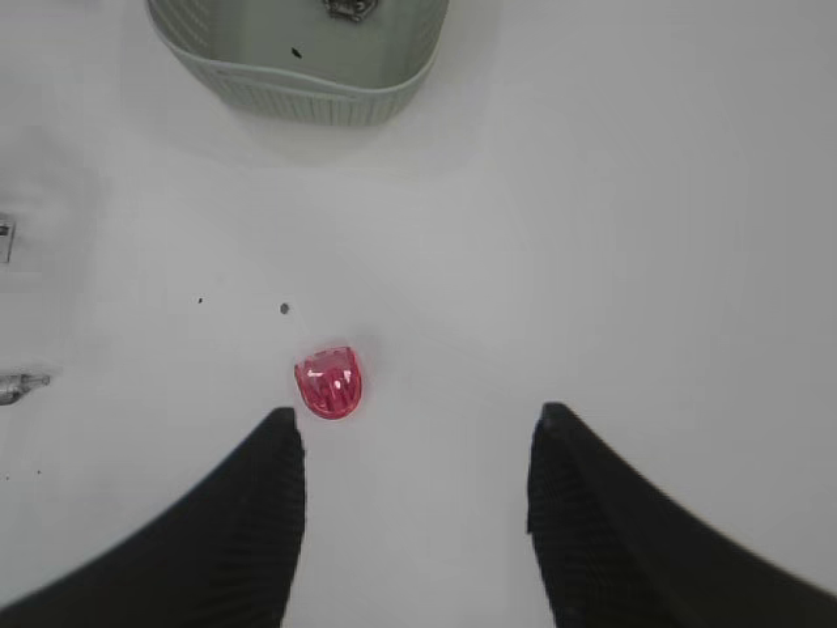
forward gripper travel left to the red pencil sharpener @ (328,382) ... 22.4 cm
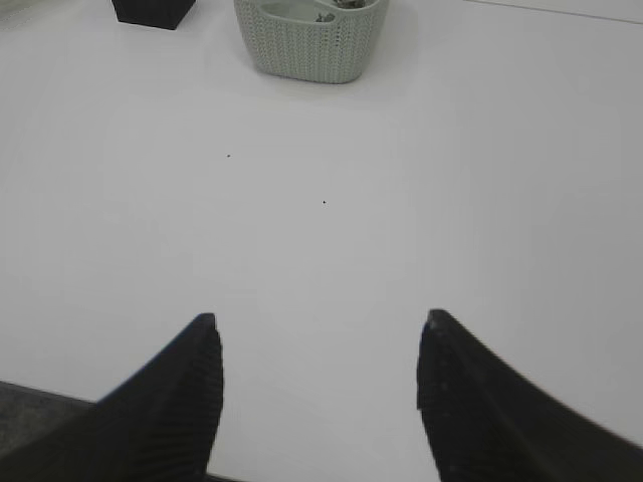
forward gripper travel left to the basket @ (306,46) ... 40.8 cm
